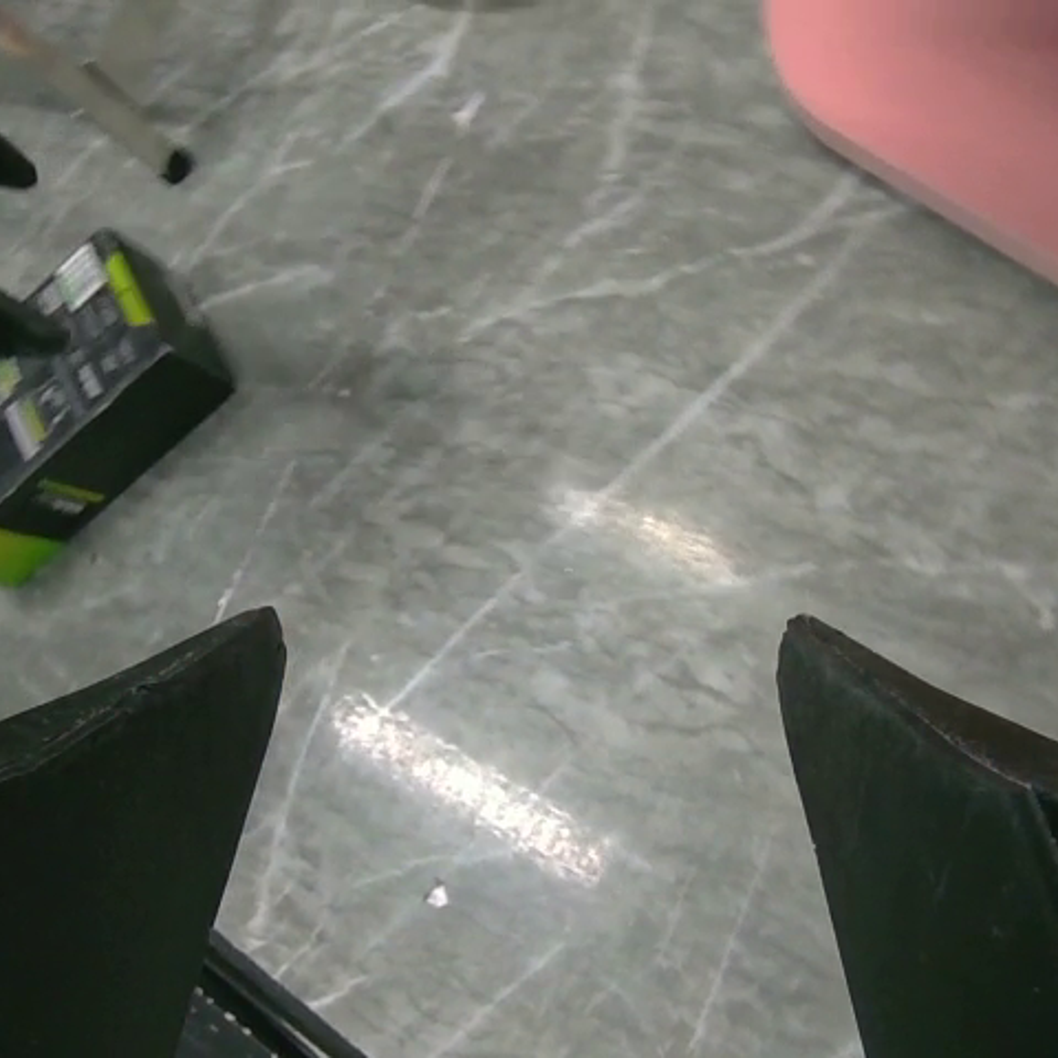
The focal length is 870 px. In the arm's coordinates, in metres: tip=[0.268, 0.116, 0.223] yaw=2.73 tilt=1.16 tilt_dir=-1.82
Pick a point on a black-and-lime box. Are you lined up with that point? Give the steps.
Black-and-lime box: at (16, 450)
Going straight down, the gripper lands at: (735, 701)
Gap right in the image: about -0.345 m
Gap up in the image: about 0.126 m
Image right, in the arm's axes = (cos(yaw), sin(yaw)) = (cos(2.73), sin(2.73)) = (-0.916, 0.400)
Image up, in the arm's axes = (-sin(yaw), cos(yaw)) = (-0.400, -0.916)
Move = gap right * image right + gap up * image up = -0.345 * (-0.916, 0.400) + 0.126 * (-0.400, -0.916) = (0.266, -0.253) m
New position = tip + move = (0.268, 0.116) + (0.266, -0.253) = (0.534, -0.137) m
Distance to move = sqrt(0.266^2 + (-0.253)^2) = 0.367 m
Lined up (within 0.02 m)? 0.367 >= 0.02, so no
